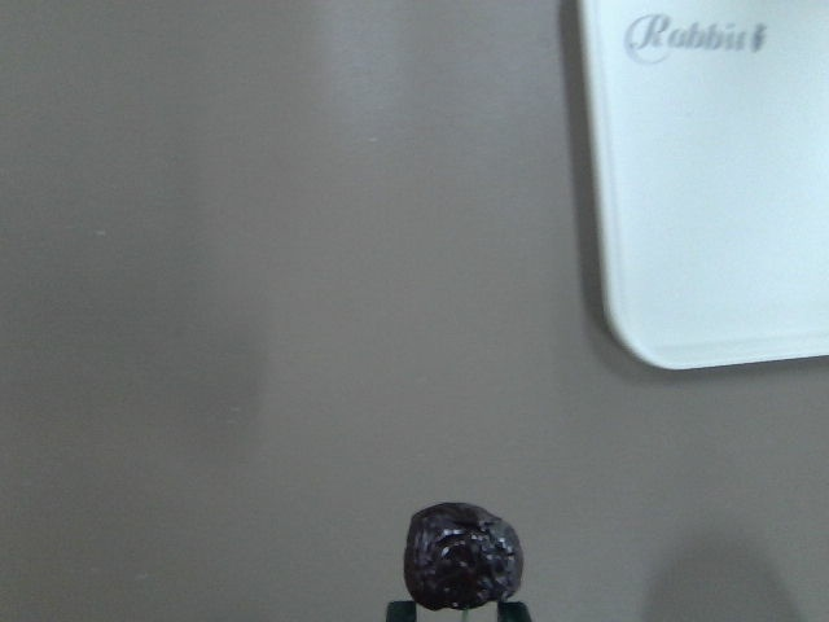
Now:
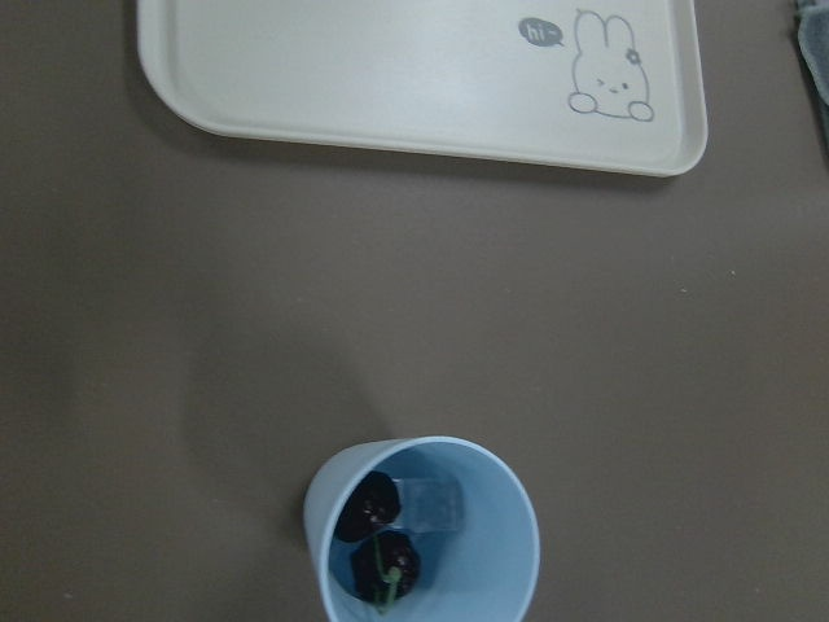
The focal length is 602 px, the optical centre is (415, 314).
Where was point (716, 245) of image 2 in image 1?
out of view
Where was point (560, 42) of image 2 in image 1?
out of view
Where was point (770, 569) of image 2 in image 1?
out of view
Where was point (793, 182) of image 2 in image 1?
out of view
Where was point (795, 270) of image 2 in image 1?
out of view
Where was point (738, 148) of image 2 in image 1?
out of view
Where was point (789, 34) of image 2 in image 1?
out of view
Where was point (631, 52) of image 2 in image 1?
out of view
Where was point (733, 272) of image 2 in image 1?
out of view
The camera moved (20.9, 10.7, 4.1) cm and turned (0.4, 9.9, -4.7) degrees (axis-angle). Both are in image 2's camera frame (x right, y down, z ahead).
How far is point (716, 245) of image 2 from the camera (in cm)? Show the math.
Match in image 1: out of view, so can't triangulate
Depth ≈ 36.5 cm
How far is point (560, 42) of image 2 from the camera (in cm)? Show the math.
Match in image 1: out of view, so can't triangulate
Depth ≈ 33.7 cm
